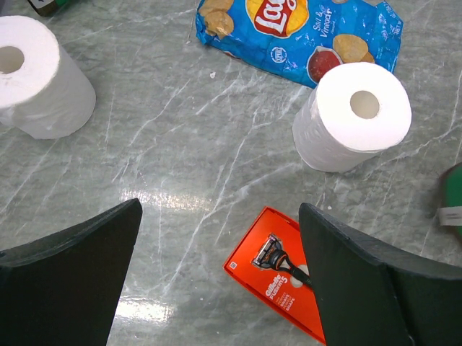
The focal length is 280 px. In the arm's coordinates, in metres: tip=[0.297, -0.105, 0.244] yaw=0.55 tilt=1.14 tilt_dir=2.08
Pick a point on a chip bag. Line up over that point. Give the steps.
Chip bag: at (296, 40)
Spot straight below the gripper: (208, 233)
Offset right in the picture ≈ 0.117 m
Offset up in the picture ≈ 0.274 m
Picture right, in the arm's axes = (cos(yaw), sin(yaw)) = (cos(0.55), sin(0.55)) = (0.853, 0.523)
Picture up, in the arm's axes = (-sin(yaw), cos(yaw)) = (-0.523, 0.853)
Move = offset right · picture right + offset up · picture up = 0.117 · (0.853, 0.523) + 0.274 · (-0.523, 0.853) = (-0.044, 0.295) m
Target = tip + move = (0.297, -0.105) + (-0.044, 0.295) = (0.253, 0.190) m
Length of the move = √((-0.044)² + 0.295²) = 0.298 m
Lined up already (within 0.02 m)? 0.298 ≥ 0.02, so no
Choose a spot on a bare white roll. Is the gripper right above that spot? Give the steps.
Bare white roll: at (47, 95)
Spot straight below the gripper: (208, 233)
Offset right in the picture ≈ -0.184 m
Offset up in the picture ≈ 0.140 m
Picture right, in the arm's axes = (cos(yaw), sin(yaw)) = (cos(0.55), sin(0.55)) = (0.853, 0.523)
Picture up, in the arm's axes = (-sin(yaw), cos(yaw)) = (-0.523, 0.853)
Move = offset right · picture right + offset up · picture up = -0.184 · (0.853, 0.523) + 0.140 · (-0.523, 0.853) = (-0.230, 0.023) m
Target = tip + move = (0.297, -0.105) + (-0.230, 0.023) = (0.067, -0.082) m
Length of the move = √((-0.230)² + 0.023²) = 0.231 m
Lined up (within 0.02 m)? 0.231 ≥ 0.02, so no
